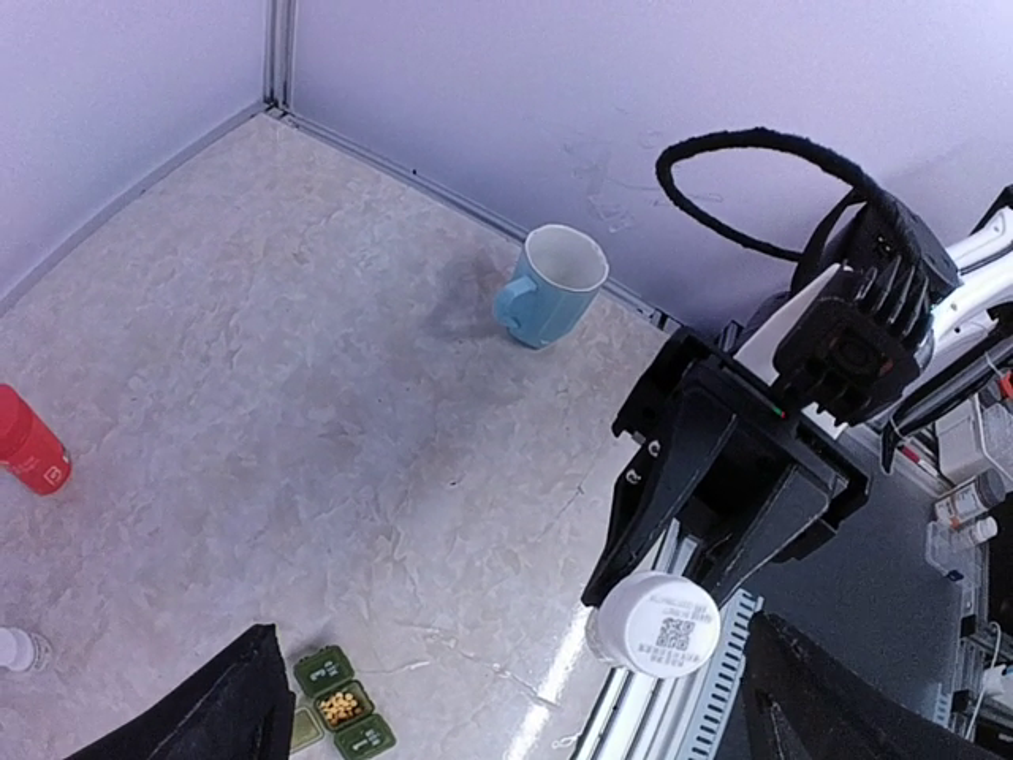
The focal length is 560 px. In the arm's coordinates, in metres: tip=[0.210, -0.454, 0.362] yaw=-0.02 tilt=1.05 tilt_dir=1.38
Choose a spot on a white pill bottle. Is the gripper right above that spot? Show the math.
White pill bottle: at (656, 626)
Going straight down, the gripper lands at: (388, 688)
Offset right in the image ≈ 0.043 m
Offset up in the image ≈ 0.009 m
Image right, in the arm's axes = (cos(yaw), sin(yaw)) = (cos(-0.02), sin(-0.02)) = (1.000, -0.020)
Image up, in the arm's axes = (-sin(yaw), cos(yaw)) = (0.020, 1.000)
Move = offset right × image right + offset up × image up = 0.043 × (1.000, -0.020) + 0.009 × (0.020, 1.000) = (0.043, 0.008) m
Target = tip + move = (0.210, -0.454) + (0.043, 0.008) = (0.253, -0.446) m
Distance to move = √(0.043² + 0.008²) = 0.044 m
Lined up (within 0.02 m)? 0.044 ≥ 0.02, so no
